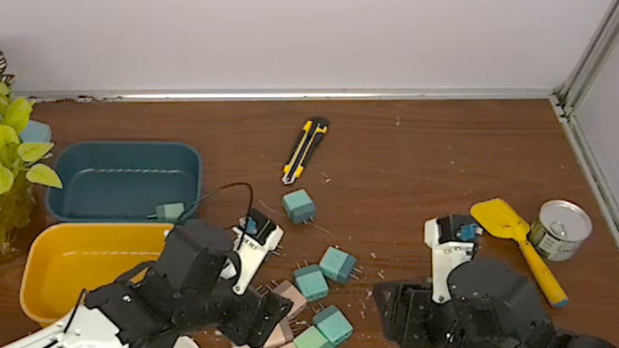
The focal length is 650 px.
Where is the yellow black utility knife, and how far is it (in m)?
(313, 132), 1.156 m
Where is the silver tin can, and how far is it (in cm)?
(561, 225), 97.5 cm
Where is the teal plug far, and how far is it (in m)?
(300, 206), 1.041 m
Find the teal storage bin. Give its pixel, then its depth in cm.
(98, 180), 110.5 cm
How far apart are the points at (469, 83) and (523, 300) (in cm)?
74.5
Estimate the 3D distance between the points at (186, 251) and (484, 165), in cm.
70.8
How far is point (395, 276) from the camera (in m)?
0.99
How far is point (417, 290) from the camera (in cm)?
66.7
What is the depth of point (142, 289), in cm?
65.7
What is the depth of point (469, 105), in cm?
122.6
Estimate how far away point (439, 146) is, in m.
1.16
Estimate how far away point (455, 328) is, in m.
0.63
